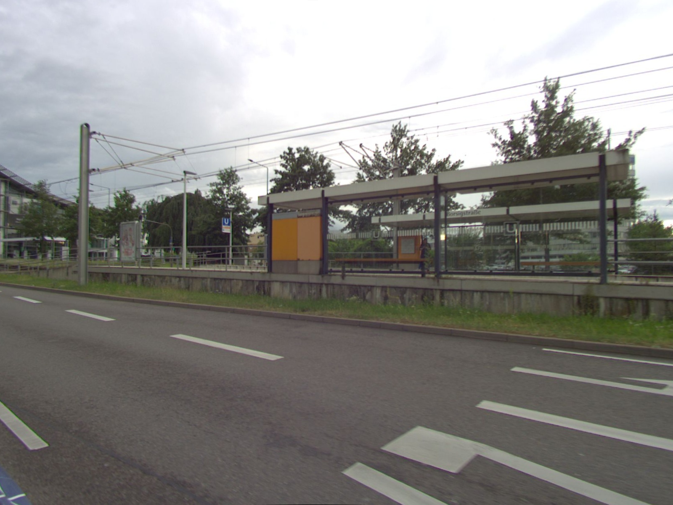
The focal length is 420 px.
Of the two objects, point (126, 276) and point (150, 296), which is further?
point (126, 276)

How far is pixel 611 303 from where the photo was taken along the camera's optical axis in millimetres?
8999

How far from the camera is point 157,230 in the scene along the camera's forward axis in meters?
51.1

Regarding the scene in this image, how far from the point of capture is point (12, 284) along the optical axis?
787 inches

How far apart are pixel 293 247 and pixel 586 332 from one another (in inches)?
333

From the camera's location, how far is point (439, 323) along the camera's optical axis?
876 cm

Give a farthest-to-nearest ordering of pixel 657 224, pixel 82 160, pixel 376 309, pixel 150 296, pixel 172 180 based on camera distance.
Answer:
pixel 657 224 > pixel 172 180 > pixel 82 160 > pixel 150 296 > pixel 376 309

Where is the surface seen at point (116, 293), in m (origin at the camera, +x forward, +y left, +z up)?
(15.93, 8.56, -1.57)

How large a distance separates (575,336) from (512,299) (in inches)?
108

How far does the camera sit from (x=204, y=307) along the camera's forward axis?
476 inches

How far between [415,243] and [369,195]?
9921mm

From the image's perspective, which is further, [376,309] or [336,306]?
[336,306]

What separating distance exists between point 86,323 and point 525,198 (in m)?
28.2

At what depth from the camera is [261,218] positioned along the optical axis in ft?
133

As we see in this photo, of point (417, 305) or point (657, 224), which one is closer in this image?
point (417, 305)

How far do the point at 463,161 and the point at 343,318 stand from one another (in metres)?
29.2

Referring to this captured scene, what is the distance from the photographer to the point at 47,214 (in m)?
66.1

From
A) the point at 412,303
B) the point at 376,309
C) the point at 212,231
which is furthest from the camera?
the point at 212,231

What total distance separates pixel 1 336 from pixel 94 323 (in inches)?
75.8

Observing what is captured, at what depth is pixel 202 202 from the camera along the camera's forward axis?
56.1 meters

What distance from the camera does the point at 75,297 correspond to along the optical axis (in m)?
15.7

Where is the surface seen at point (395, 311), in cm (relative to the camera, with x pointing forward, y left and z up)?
(1016, -140, -136)

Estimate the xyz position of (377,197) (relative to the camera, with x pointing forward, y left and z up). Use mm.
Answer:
(12032, -1147, 1528)
